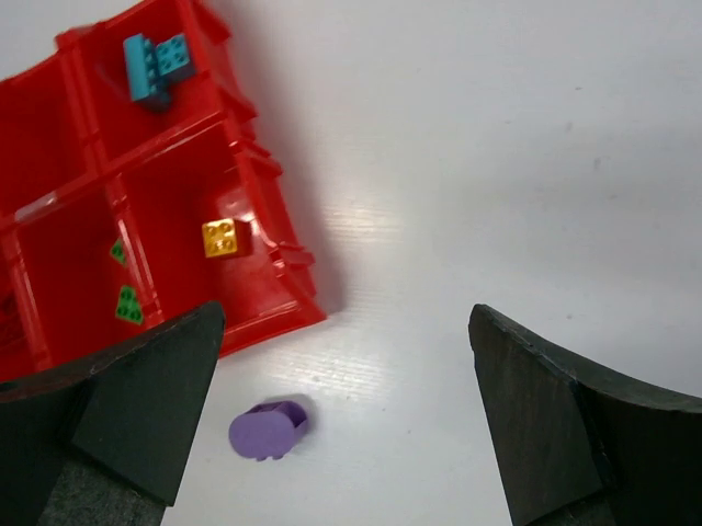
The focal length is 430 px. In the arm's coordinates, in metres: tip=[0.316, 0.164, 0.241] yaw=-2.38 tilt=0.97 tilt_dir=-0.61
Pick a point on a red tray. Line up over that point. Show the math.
Red tray: at (101, 169)
Spot straight below the gripper: (428, 298)
Error right in the picture ≈ -0.253 m
Error up in the picture ≈ 0.106 m
Picture right, in the arm's axes = (cos(yaw), sin(yaw)) = (cos(-2.38), sin(-2.38)) = (-0.724, -0.690)
Picture up, in the arm's axes = (-sin(yaw), cos(yaw)) = (0.690, -0.724)
Move = error right × picture right + error up × picture up = -0.253 × (-0.724, -0.690) + 0.106 × (0.690, -0.724) = (0.256, 0.098) m
Goal = tip + move = (0.316, 0.164) + (0.256, 0.098) = (0.572, 0.262) m
Distance to move = √(0.256² + 0.098²) = 0.274 m
Already lined up (within 0.02 m)? 0.274 ≥ 0.02, so no
